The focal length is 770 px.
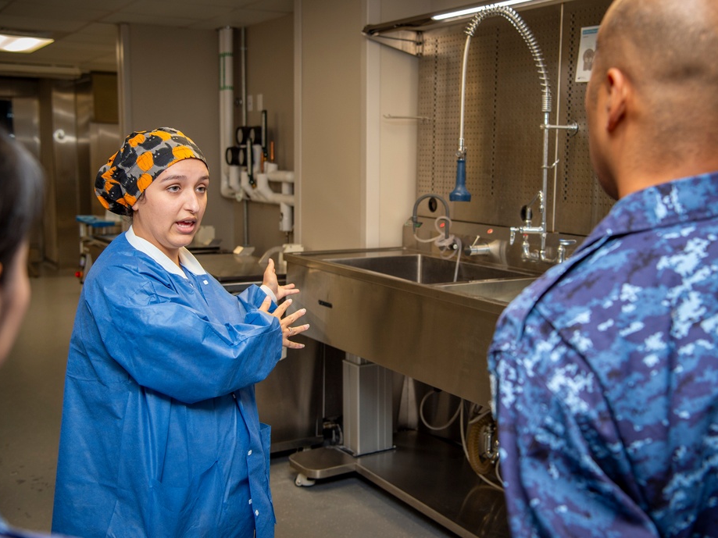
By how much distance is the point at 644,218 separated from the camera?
2.63 ft

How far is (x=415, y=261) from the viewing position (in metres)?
3.49

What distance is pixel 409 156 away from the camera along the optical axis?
12.2 feet

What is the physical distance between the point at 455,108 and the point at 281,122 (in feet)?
5.44

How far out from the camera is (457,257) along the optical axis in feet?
11.0

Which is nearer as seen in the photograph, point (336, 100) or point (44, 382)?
point (336, 100)

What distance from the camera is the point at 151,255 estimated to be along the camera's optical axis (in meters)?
1.82

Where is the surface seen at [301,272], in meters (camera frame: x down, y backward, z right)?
(0.02, -3.28, -0.24)

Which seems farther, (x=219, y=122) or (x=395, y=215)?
(x=219, y=122)

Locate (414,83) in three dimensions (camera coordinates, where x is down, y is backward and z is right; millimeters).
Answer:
(-892, -3691, 266)

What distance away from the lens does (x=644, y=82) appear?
81 centimetres

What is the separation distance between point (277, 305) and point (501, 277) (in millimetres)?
1262

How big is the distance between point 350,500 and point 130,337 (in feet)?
5.75

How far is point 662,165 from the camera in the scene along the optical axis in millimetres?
819

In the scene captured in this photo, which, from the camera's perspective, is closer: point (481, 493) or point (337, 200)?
point (481, 493)

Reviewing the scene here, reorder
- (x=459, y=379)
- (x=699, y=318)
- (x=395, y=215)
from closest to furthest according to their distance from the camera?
(x=699, y=318) < (x=459, y=379) < (x=395, y=215)

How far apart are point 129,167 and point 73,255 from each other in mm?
8049

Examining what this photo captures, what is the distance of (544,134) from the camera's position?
2.72 m

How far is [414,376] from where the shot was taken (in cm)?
263

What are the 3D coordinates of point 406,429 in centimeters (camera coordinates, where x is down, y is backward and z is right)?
(80, -381, 24)

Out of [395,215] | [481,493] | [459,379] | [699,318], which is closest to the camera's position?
[699,318]

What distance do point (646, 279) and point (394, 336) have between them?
1.96 metres

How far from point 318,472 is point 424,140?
1610mm
